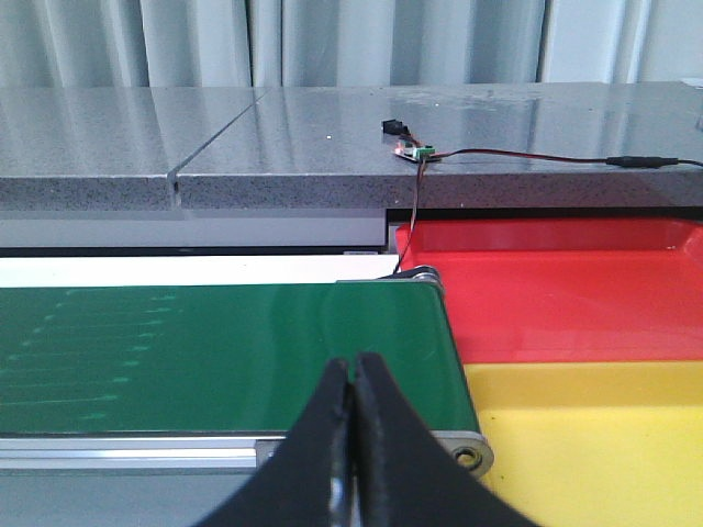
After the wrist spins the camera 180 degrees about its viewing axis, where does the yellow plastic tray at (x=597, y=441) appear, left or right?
Left
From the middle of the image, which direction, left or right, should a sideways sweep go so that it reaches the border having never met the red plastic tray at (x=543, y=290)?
Left
